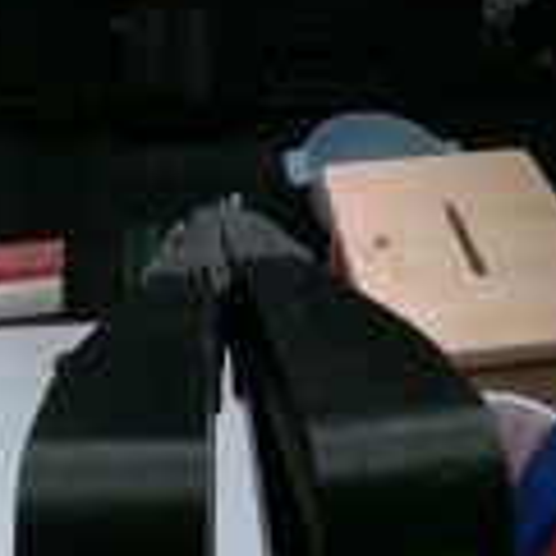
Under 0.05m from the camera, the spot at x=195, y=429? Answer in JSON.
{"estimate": false}
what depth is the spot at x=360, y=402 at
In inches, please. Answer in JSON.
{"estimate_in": 3.3}
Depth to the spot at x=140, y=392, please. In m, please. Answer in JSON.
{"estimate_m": 0.083}
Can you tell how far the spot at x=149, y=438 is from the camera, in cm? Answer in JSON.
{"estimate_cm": 7.7}
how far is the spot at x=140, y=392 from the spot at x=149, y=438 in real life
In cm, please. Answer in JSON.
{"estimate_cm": 0.7}
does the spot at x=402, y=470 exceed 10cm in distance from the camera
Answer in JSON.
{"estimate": false}
